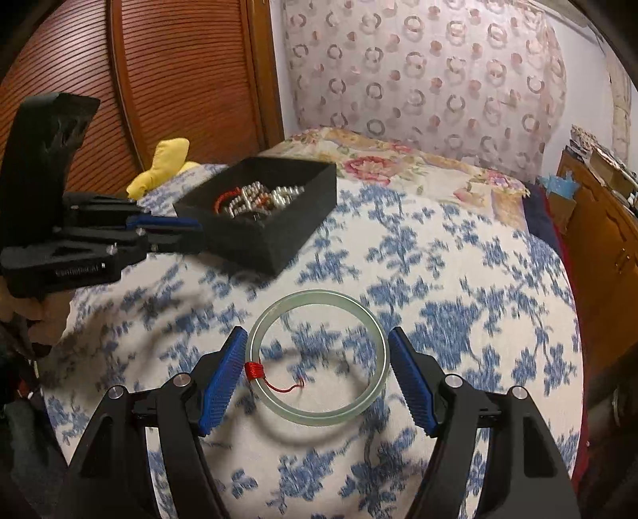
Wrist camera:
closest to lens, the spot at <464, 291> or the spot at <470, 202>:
the spot at <464, 291>
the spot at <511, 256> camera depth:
20.7 centimetres
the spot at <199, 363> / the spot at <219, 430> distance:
7.8 centimetres
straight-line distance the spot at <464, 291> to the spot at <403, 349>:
12.6 centimetres
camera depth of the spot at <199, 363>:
8.5 centimetres
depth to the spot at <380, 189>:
30.9 centimetres
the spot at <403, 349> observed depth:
9.7 centimetres
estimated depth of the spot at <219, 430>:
12.3 centimetres
